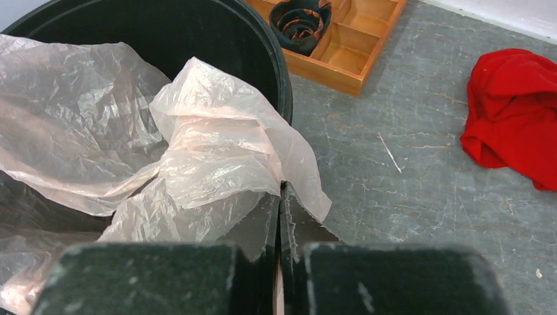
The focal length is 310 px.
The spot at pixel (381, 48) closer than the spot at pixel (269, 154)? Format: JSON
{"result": false}
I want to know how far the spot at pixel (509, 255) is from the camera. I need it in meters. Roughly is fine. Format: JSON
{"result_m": 0.38}
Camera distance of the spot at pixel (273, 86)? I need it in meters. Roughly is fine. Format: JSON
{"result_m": 0.21}
